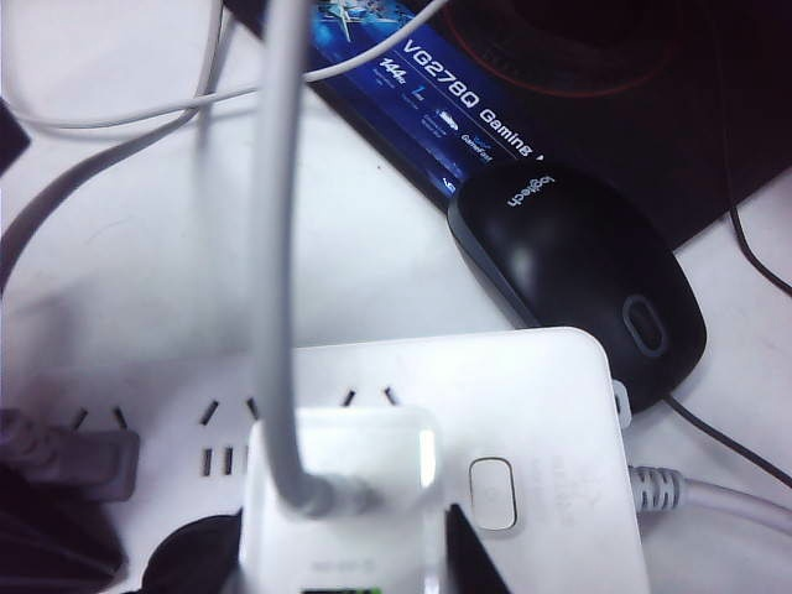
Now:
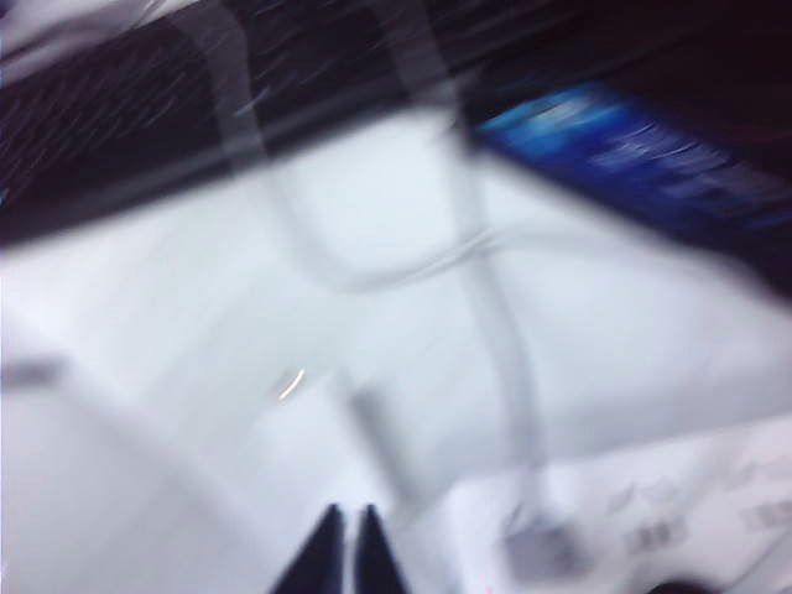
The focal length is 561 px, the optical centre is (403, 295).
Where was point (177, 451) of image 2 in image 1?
out of view
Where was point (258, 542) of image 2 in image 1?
out of view
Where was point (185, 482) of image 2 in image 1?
out of view
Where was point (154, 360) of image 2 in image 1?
out of view
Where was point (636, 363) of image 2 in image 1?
[374, 323]
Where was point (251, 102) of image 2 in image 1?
out of view
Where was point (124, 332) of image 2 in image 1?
out of view
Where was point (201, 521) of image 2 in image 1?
out of view
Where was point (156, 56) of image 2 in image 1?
out of view
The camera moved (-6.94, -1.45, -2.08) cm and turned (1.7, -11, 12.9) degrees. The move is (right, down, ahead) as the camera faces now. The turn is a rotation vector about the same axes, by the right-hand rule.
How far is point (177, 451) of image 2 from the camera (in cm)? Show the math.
Match in image 1: out of view, so can't triangulate
Depth by eye ≈ 29.0 cm
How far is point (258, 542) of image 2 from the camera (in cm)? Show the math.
Match in image 1: out of view, so can't triangulate
Depth by eye ≈ 26.2 cm
